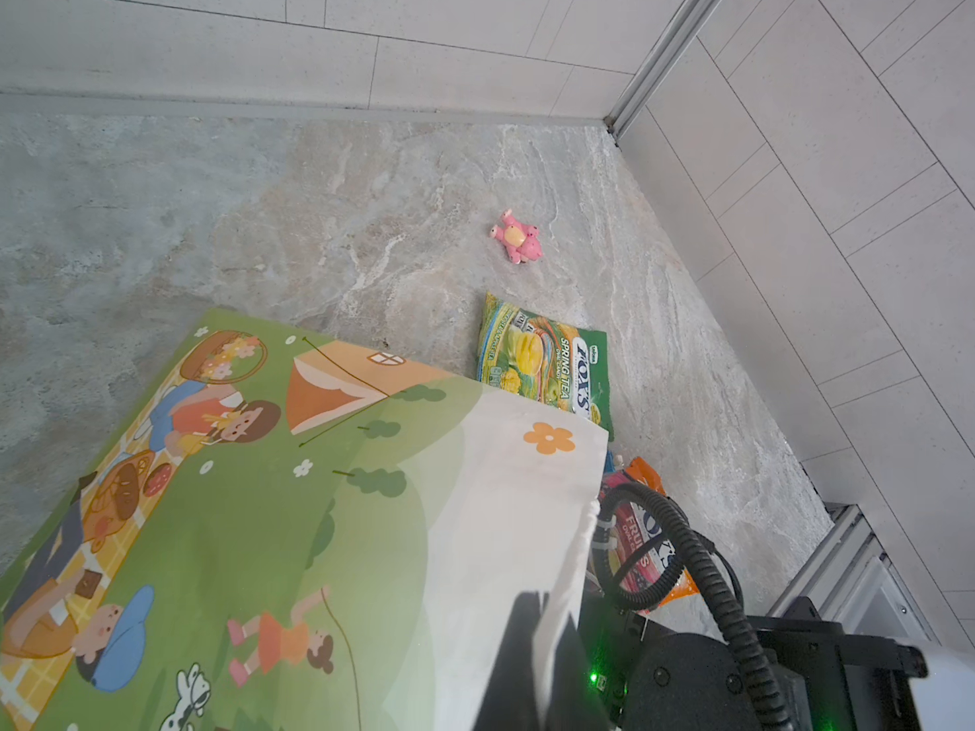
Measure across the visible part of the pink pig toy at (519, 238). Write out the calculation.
True span ≈ 6.4 cm
Opposite edges: (502, 217), (536, 259)
Span in pixels = √((536 − 502)² + (259 − 217)²) = 54 px
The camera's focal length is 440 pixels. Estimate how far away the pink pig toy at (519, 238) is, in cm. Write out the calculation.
Distance = focal length × true span ÷ span in pixels = 440 × 6.4 ÷ 54 = 52.1 cm
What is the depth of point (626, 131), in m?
0.823
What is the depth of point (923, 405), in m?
0.585
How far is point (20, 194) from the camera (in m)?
0.340
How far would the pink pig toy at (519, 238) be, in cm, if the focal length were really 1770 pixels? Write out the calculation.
Distance = focal length × true span ÷ span in pixels = 1770 × 6.4 ÷ 54 = 209.8 cm
